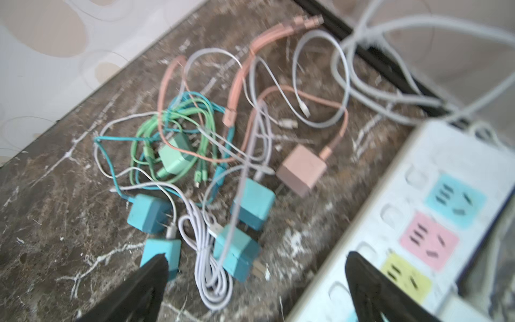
Prompt: Which side of the long white power strip, left or right in the camera view, faces away from the teal plug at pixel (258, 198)?
Response: Right

Prompt: Which half of the photo would you search to find the long white power strip, right or left?
Response: Right

